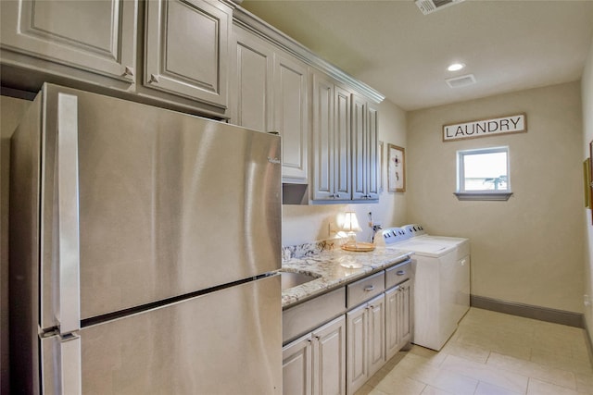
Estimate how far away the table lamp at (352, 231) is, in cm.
281.1
